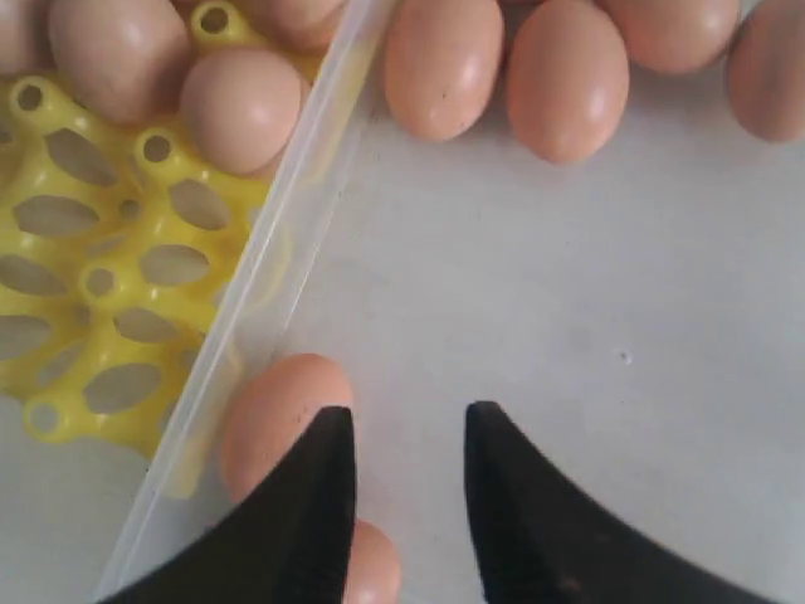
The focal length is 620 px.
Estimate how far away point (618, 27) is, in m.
0.227
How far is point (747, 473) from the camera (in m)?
0.232
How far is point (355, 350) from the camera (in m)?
0.243
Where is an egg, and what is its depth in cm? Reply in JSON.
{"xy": [569, 63], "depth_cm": 21.1}
